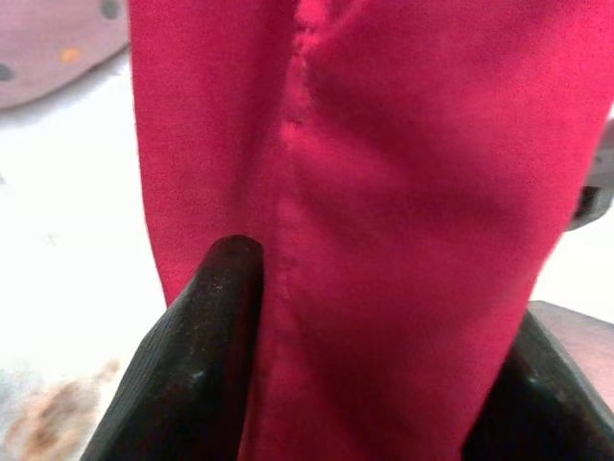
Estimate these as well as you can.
- ok so point 290,151 and point 159,263, which one is further away from the camera in this shot
A) point 290,151
B) point 159,263
- B) point 159,263
- What's the straight distance from point 188,97 over to the red fabric at pixel 402,192?
A) 43.6 cm
B) 6.0 cm
C) 22.5 cm
D) 11.6 cm
- B) 6.0 cm
- Determine the distance from point 494,392 to point 290,151.
A) 4.8 cm
B) 13.0 cm
C) 7.9 cm
- A) 4.8 cm
- Depth of the red fabric at pixel 402,192 from the viewer?
A) 3.9 cm
B) 2.6 cm
C) 5.9 cm
- C) 5.9 cm
- So how far away from us is point 494,392 in this picture?
A) 3.6 cm
B) 8.9 cm
C) 5.7 cm
- C) 5.7 cm
- Give the depth of point 327,274 relative to the camera.
A) 3.4 cm
B) 1.8 cm
C) 6.3 cm
D) 1.0 cm
- C) 6.3 cm
